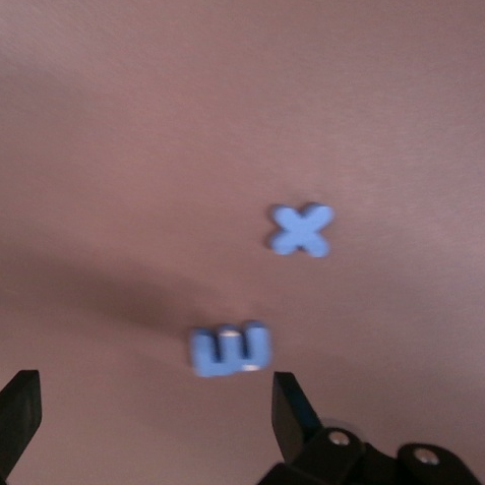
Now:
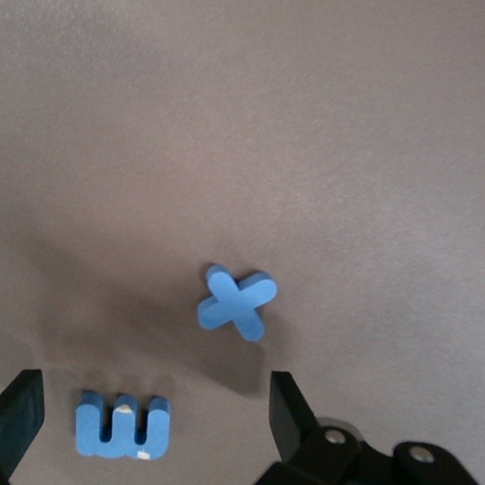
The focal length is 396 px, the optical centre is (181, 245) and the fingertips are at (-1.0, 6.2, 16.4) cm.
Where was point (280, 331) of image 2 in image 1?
[340, 246]
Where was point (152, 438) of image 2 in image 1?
[255, 353]
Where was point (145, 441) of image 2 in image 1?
[251, 356]
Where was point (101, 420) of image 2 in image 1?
[211, 346]
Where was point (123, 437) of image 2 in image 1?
[232, 356]
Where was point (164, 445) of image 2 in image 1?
[266, 355]
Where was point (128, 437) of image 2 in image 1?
[237, 355]
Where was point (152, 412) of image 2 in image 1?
[250, 332]
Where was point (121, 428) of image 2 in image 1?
[229, 349]
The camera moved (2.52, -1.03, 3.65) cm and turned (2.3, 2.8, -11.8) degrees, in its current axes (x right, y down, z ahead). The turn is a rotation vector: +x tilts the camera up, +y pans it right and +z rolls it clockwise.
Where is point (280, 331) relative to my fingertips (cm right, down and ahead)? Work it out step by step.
Same point in image 1: (340, 246)
Lens distortion: small
Corrected for the turn = (340, 246) rotated by (-2.3, -2.8, 11.8) degrees = (313, 292)
Parallax in y = 292 - 331 = -39 px
Pixels from centre = 292 - 245 = 47 px
Depth = (focal length * move down - pixels from centre * move ahead) / parallax = (396 * (-1.03) - 47 * 3.65) / (-39) = (-407.88 - 171.55) / (-39) = -579.43 / (-39) = 14.9 cm
Right of the camera = (x - centre x) * depth / focal length = (280 - 181) * 14.9 / 396 = 3.7 cm
Down from the camera = (y - centre y) * depth / focal length = (331 - 245) * 14.9 / 396 = 3.2 cm
Offset = (right, down, depth) - fingertips = (3.7, 3.2, 14.9) - (-1.0, 6.2, 16.4) = (4.7, -3.0, -1.5) cm
Between the fingers? no
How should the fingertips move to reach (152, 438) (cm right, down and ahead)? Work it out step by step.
Same point in image 1: (255, 353)
Lens distortion: small
Corrected for the turn = (255, 353) rotated by (-2.3, -2.8, 11.8) degrees = (211, 380)
Parallax in x = 211 - 152 = 59 px
Pixels from centre = 211 - 181 = 30 px
Depth = (focal length * move right - pixels from centre * move ahead) / parallax = (396 * 2.52 - 30 * 3.65) / 59 = (997.92 - 109.5) / 59 = 888.42 / 59 = 15.1 cm
Right of the camera = (x - centre x) * depth / focal length = (152 - 181) * 15.1 / 396 = -1.1 cm
Down from the camera = (y - centre y) * depth / focal length = (438 - 245) * 15.1 / 396 = 7.4 cm
Offset = (right, down, depth) - fingertips = (-1.1, 7.4, 15.1) - (-1.0, 6.2, 16.4) = (-0.1, 1.2, -1.3) cm
Between the fingers? maybe
